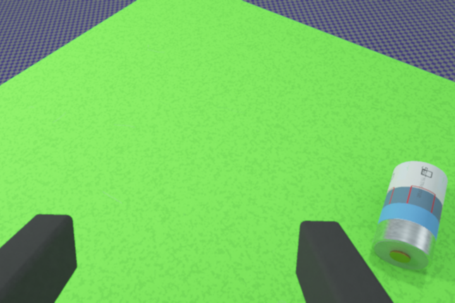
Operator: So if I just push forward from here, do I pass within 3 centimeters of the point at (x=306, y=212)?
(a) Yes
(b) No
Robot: b
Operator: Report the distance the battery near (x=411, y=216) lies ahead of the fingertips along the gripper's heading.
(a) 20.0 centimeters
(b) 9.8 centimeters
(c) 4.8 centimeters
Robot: c
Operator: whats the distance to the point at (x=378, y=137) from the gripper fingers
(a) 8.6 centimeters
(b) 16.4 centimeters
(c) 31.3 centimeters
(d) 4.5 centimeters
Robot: b
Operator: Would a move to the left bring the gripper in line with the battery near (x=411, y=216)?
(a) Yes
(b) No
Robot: b
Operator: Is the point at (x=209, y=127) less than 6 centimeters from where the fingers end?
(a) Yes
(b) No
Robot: b
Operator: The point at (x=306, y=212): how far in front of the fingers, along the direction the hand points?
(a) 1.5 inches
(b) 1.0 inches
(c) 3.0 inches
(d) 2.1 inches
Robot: c
